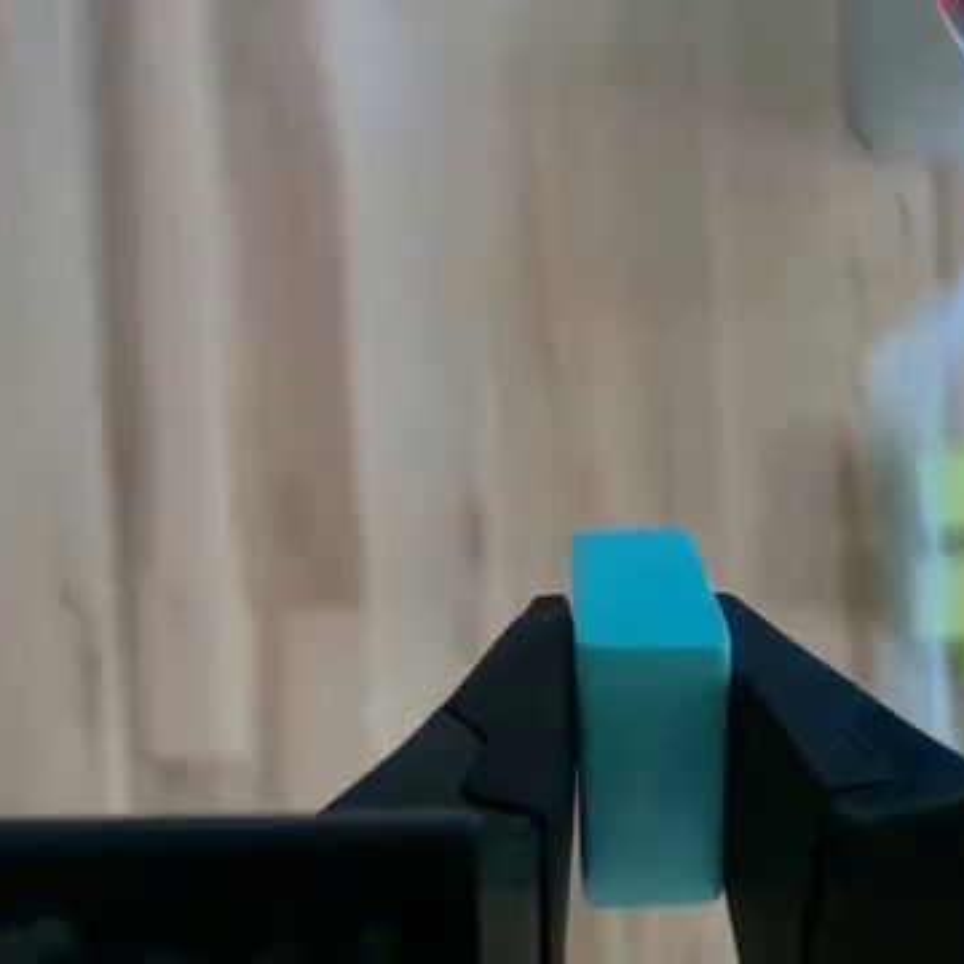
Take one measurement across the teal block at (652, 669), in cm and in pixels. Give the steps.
Physical size ≈ 4.2 cm
Edge pixels: (647, 528), (663, 905)
Apparent size = sqrt((663 - 647)^2 + (905 - 528)^2) = 377 px
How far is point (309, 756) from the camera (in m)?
0.313
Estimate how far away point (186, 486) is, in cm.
30.8
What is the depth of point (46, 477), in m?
0.303
